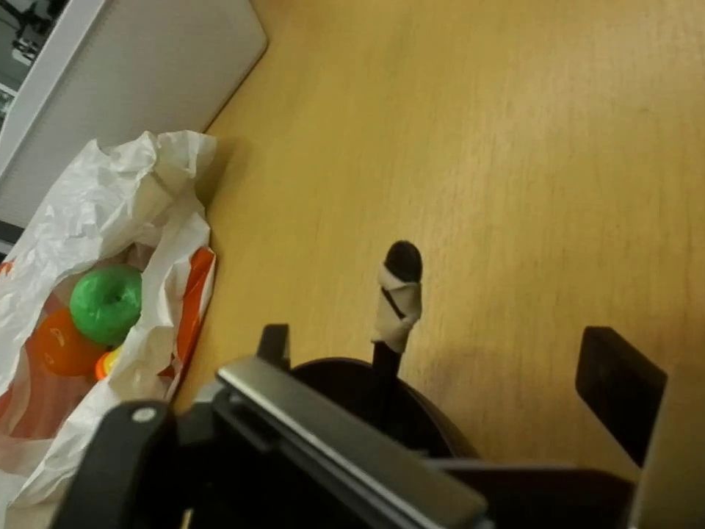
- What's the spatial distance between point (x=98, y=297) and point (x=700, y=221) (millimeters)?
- 466 millimeters
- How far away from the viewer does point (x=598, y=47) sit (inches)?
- 11.4 inches
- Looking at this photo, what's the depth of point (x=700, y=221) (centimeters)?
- 22.2 centimeters
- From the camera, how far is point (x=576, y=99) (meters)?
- 0.287 meters
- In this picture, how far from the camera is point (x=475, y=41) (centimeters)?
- 36.0 centimeters
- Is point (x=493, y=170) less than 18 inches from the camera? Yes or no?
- Yes
